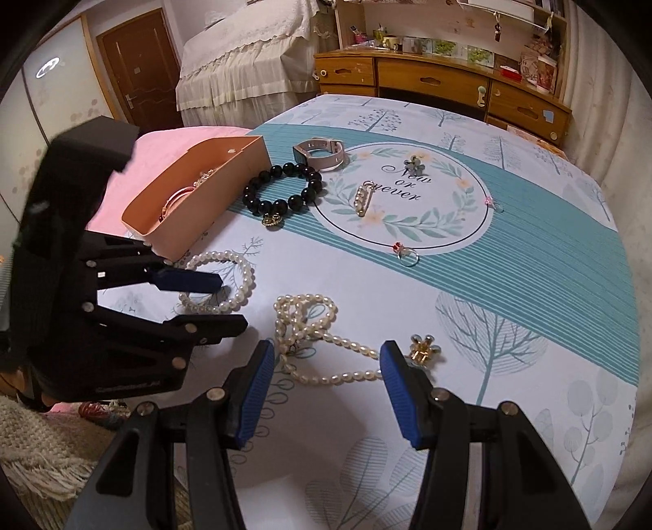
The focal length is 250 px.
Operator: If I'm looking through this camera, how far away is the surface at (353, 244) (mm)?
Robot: 201
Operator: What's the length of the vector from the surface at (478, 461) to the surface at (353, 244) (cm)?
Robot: 18.5
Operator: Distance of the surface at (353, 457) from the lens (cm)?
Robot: 11.6
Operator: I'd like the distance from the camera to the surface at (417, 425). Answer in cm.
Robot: 6.6
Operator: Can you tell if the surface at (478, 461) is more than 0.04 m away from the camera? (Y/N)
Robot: Y
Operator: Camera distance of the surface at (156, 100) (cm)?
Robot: 187.0
